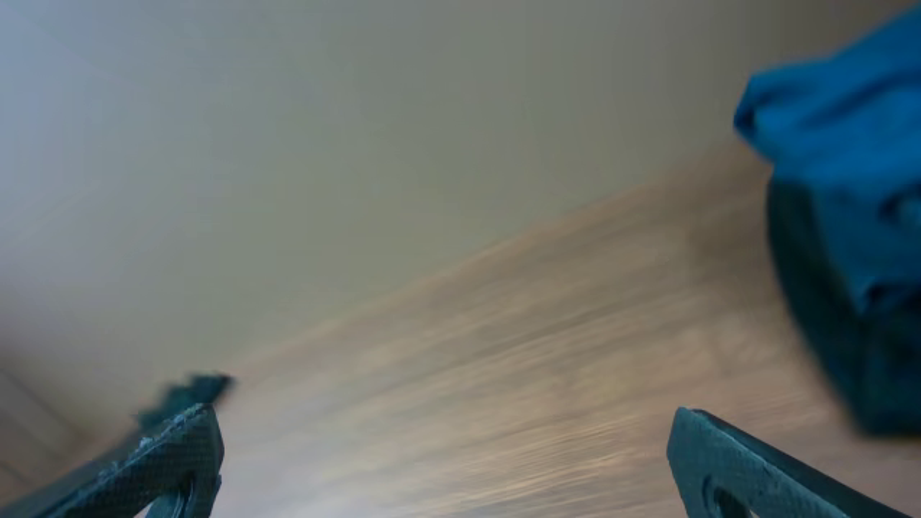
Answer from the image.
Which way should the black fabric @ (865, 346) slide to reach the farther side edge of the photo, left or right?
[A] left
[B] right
[A]
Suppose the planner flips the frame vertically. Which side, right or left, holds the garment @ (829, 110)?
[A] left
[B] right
[B]
